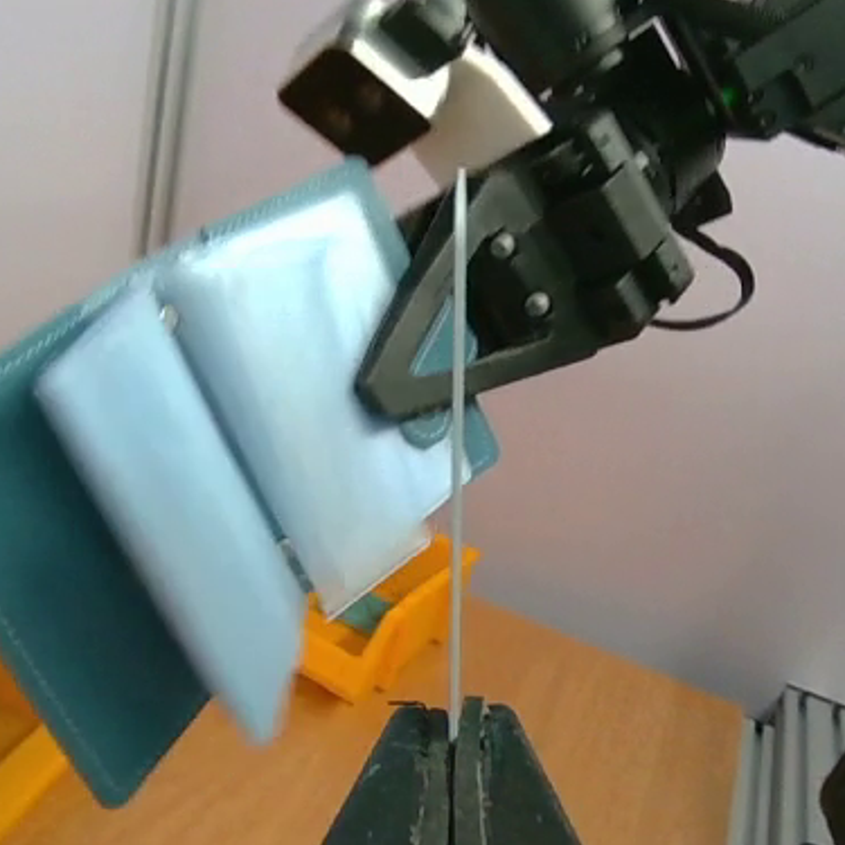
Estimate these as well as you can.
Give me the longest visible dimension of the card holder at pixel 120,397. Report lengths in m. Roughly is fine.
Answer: That's around 0.10 meters.
